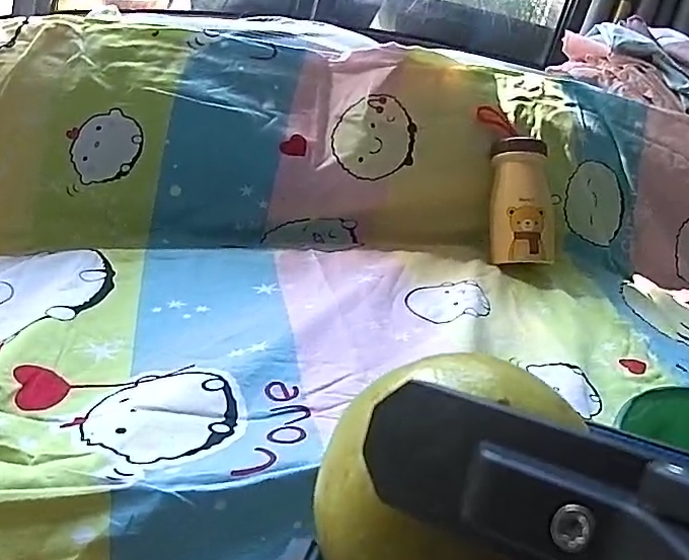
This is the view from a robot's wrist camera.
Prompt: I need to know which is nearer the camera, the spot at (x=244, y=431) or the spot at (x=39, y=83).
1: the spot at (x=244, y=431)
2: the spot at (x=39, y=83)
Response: 1

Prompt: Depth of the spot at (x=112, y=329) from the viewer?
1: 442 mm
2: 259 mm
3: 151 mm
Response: 1

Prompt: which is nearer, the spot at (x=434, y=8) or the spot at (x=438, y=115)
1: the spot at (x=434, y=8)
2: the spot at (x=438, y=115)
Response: 2

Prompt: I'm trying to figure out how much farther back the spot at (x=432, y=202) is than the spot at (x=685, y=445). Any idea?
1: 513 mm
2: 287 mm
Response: 2

